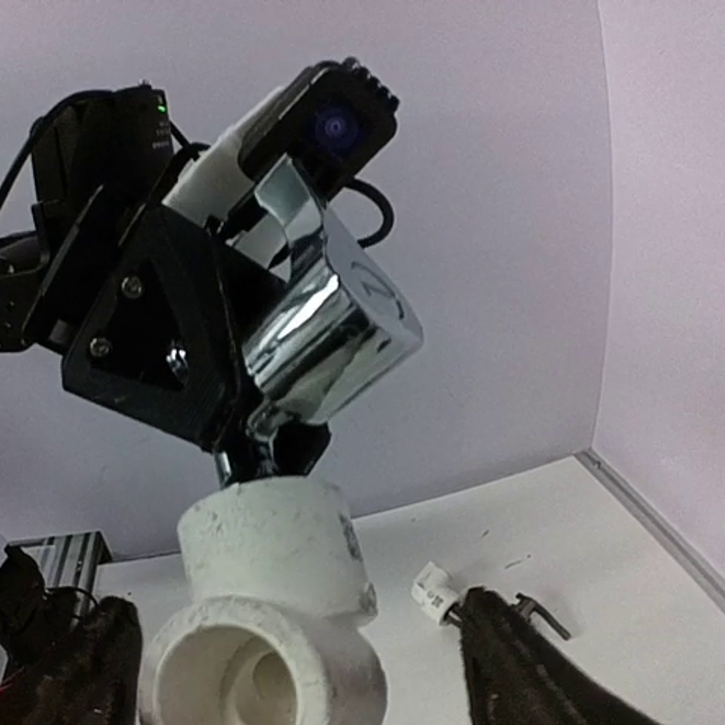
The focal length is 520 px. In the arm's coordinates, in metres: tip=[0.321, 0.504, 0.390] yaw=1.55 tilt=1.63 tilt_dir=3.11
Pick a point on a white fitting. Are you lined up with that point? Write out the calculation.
White fitting: at (233, 675)
Spot straight below the gripper: (308, 623)
Error right in the image ≈ -0.014 m
Error up in the image ≈ -0.013 m
Image right, in the arm's axes = (cos(yaw), sin(yaw)) = (cos(1.55), sin(1.55)) = (0.021, 1.000)
Image up, in the arm's axes = (-sin(yaw), cos(yaw)) = (-1.000, 0.021)
Move = error right × image right + error up × image up = -0.014 × (0.021, 1.000) + (-0.013) × (-1.000, 0.021) = (0.013, -0.014) m
New position = tip + move = (0.321, 0.504) + (0.013, -0.014) = (0.334, 0.490) m
Length of the move = √(0.013² + (-0.014)²) = 0.019 m
Lined up (within 0.02 m)? 0.019 < 0.02, so yes
